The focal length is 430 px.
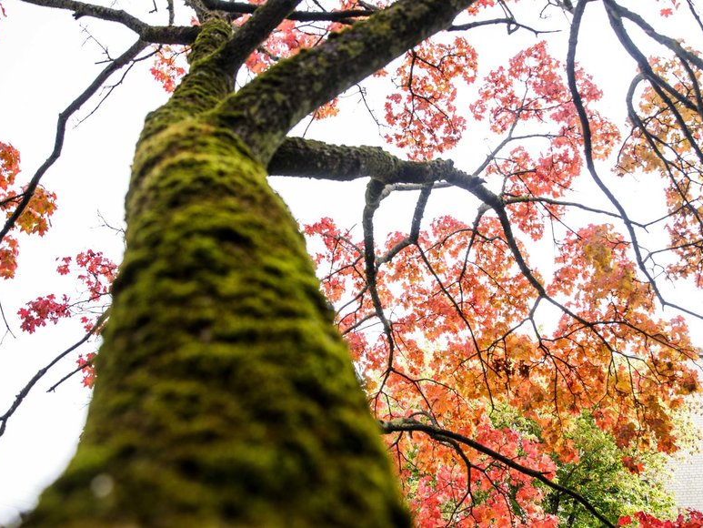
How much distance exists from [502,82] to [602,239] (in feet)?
13.0

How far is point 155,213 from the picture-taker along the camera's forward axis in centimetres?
104

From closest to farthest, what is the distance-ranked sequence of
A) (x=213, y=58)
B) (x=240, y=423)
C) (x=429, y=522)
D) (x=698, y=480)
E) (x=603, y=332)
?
(x=240, y=423)
(x=213, y=58)
(x=603, y=332)
(x=429, y=522)
(x=698, y=480)

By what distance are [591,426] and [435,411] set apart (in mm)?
11950

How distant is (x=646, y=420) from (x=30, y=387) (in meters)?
5.88

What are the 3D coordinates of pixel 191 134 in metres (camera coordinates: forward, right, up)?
(1.32, -0.47, 0.39)

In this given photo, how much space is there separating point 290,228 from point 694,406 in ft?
64.6

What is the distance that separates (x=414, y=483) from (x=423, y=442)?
11587 mm

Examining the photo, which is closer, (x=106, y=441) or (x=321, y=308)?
(x=106, y=441)

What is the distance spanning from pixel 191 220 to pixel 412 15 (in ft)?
4.89

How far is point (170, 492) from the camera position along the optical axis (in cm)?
50

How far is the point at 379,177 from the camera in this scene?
9.41 feet

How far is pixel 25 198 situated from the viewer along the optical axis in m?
3.42

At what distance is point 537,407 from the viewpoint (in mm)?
5421

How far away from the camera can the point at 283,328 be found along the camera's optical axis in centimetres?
80

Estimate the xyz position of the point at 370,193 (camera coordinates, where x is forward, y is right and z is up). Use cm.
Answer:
(395, 18, 64)

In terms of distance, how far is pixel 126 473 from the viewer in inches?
21.1

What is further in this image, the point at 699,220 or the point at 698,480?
the point at 698,480

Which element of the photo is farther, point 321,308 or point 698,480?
point 698,480

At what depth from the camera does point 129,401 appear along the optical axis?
2.18ft

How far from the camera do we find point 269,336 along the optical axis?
0.76 m

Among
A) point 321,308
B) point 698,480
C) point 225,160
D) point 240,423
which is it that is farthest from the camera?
point 698,480

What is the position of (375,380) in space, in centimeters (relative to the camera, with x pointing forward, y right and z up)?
(650, 36, -175)
